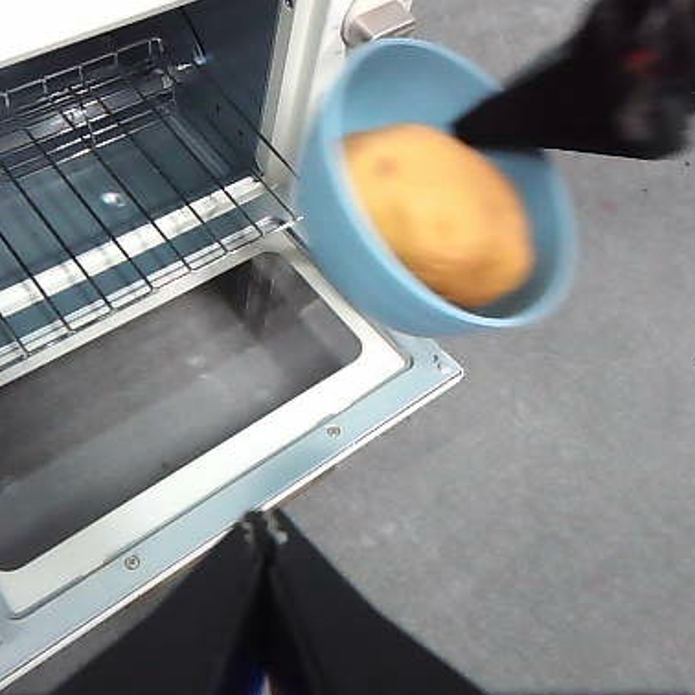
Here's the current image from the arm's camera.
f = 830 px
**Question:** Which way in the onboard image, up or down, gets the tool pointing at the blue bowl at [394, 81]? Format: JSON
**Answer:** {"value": "up"}

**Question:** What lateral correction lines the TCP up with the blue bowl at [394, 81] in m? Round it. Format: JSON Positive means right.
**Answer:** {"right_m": 0.06}

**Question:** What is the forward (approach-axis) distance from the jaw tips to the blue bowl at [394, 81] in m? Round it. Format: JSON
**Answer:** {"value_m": 0.29}

